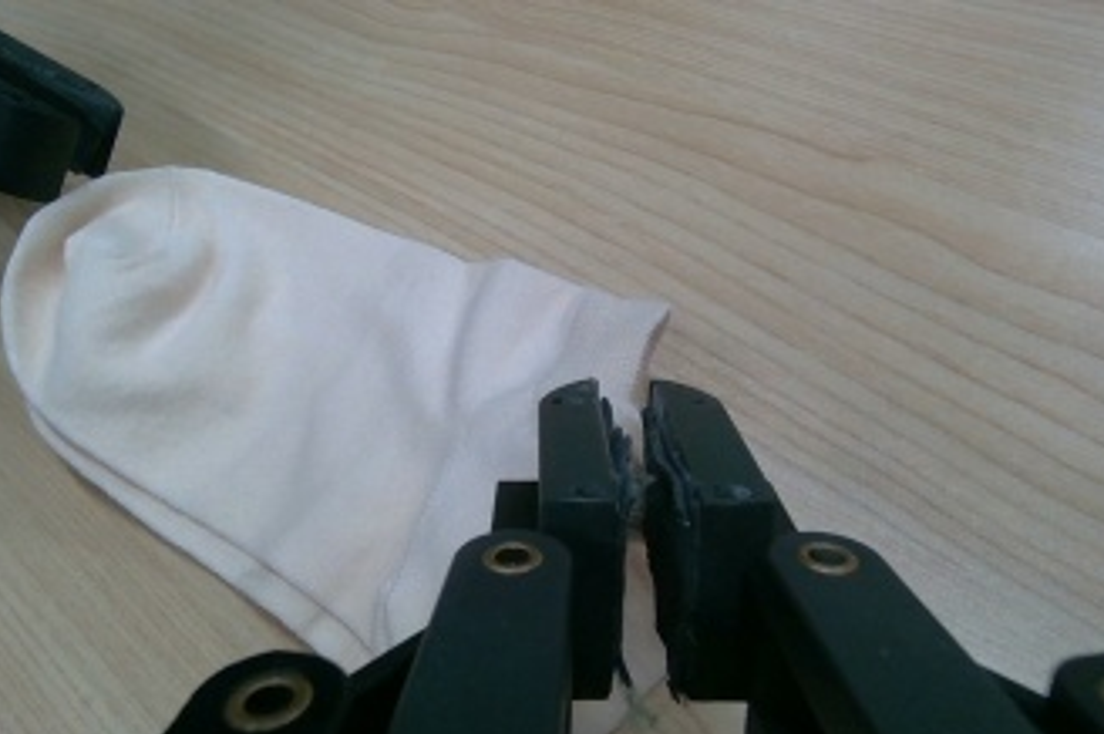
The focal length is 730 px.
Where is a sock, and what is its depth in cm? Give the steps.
Position in the image: (284, 372)
Edges: (250, 598), (359, 223)
Apparent span = sqrt((359 - 250)^2 + (598 - 223)^2) = 391 px
Actual span: about 9.7 cm
Depth = focal length * actual span / apparent span = 730 * 9.7 / 391 = 18.1 cm
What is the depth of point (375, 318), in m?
0.178
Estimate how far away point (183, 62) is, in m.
0.261
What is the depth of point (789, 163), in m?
0.187
